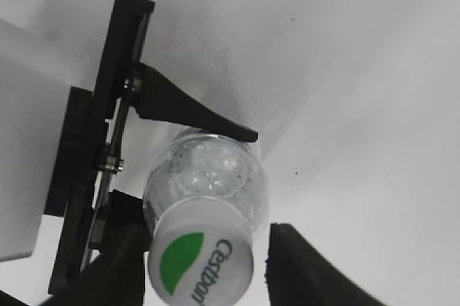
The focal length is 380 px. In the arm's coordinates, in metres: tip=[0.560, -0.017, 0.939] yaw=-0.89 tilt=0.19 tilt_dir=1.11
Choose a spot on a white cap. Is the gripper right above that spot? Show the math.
White cap: at (200, 265)
Going straight down, the gripper lands at: (207, 254)
Gap right in the image: about -0.002 m
Gap up in the image: about 0.003 m
Image right, in the arm's axes = (cos(yaw), sin(yaw)) = (cos(-0.89), sin(-0.89)) = (0.629, -0.777)
Image up, in the arm's axes = (-sin(yaw), cos(yaw)) = (0.777, 0.629)
Move = gap right * image right + gap up * image up = -0.002 * (0.629, -0.777) + 0.003 * (0.777, 0.629) = (0.001, 0.003) m
New position = tip + move = (0.560, -0.017) + (0.001, 0.003) = (0.561, -0.014) m
Distance to move = sqrt(0.001^2 + 0.003^2) = 0.003 m
Lined up (within 0.02 m)? 0.003 < 0.02, so yes
